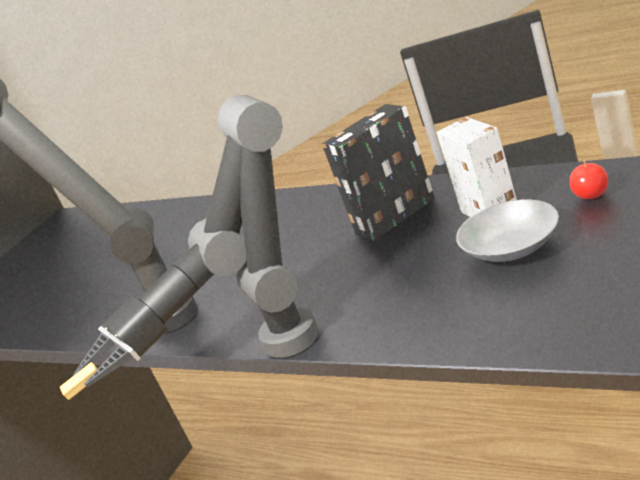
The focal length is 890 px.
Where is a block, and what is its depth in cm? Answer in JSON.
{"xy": [78, 381], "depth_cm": 128.0}
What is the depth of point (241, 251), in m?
1.36
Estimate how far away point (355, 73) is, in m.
4.85
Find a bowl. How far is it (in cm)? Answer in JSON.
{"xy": [508, 230], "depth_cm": 148.8}
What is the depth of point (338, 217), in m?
1.76
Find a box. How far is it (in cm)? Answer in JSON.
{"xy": [379, 171], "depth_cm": 159.9}
